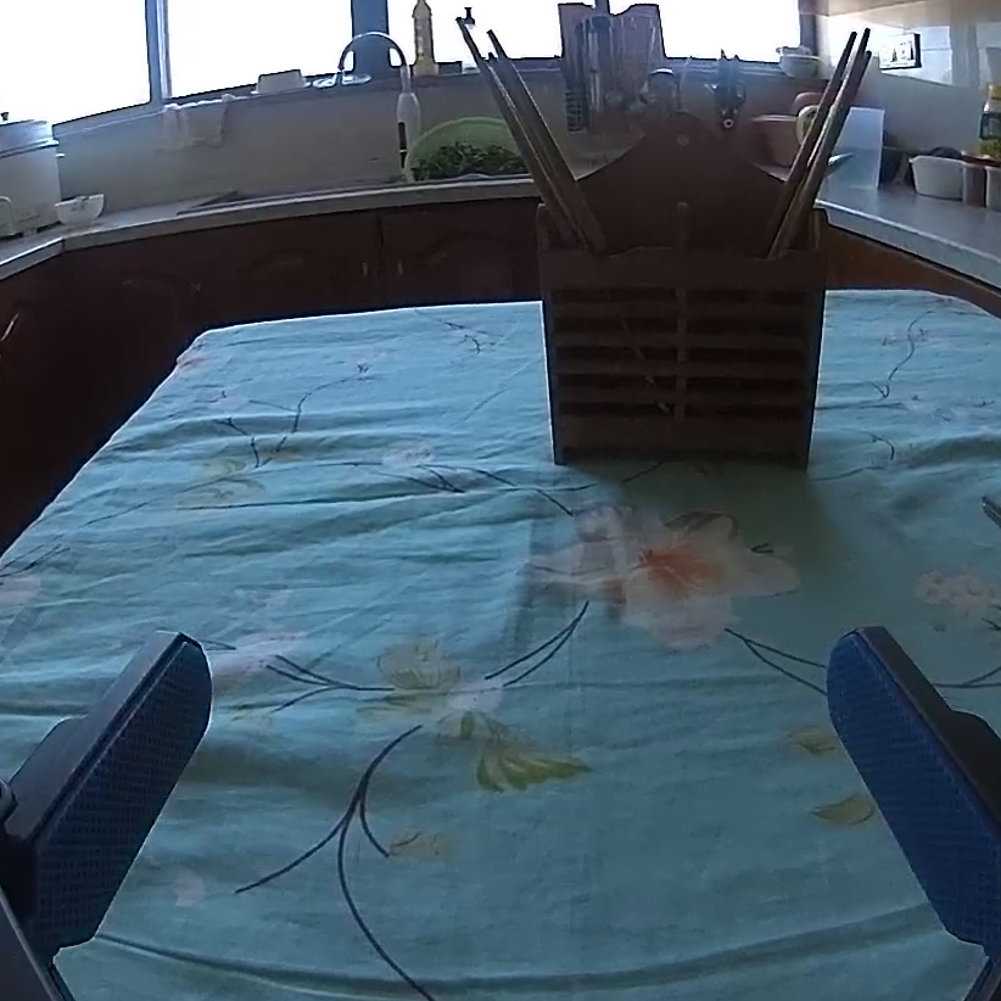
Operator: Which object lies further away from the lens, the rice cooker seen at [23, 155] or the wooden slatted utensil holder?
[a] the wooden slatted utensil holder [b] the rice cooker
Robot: b
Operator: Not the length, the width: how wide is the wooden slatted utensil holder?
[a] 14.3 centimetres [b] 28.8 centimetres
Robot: a
